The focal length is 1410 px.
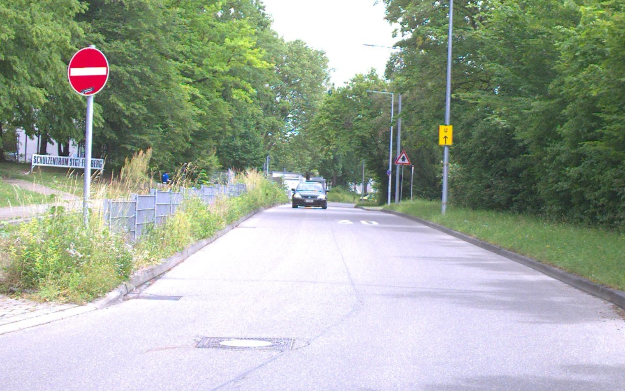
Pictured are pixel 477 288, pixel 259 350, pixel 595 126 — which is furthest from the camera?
pixel 595 126

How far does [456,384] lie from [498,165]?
35.0 metres

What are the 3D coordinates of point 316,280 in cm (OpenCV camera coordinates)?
(6, 114, 1924)

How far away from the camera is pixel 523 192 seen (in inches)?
1707

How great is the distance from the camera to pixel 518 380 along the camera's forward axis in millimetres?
10330

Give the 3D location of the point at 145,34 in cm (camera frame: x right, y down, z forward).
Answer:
(-853, -816, 7184)

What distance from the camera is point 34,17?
176 feet

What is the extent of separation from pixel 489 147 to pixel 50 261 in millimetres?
30634

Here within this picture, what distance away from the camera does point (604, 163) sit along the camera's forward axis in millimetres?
30356

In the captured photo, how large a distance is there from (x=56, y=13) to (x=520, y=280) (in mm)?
39820

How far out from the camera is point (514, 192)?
43.4m

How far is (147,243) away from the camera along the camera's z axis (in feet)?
64.6

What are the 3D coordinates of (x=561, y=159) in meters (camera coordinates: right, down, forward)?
(5.95, -0.86, 33.64)

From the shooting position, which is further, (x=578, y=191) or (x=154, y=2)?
(x=154, y=2)

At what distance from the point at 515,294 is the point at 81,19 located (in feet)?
144

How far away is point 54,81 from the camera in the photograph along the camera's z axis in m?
55.4

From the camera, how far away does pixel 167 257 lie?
19.7 m

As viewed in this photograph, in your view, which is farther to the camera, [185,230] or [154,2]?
[154,2]

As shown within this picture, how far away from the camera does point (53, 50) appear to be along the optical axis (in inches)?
2204

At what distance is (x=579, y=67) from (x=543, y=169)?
30.5ft

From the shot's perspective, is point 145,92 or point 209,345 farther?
point 145,92

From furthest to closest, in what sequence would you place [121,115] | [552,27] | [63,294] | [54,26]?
[121,115] > [54,26] > [552,27] > [63,294]

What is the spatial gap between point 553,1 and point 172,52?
35.6 m
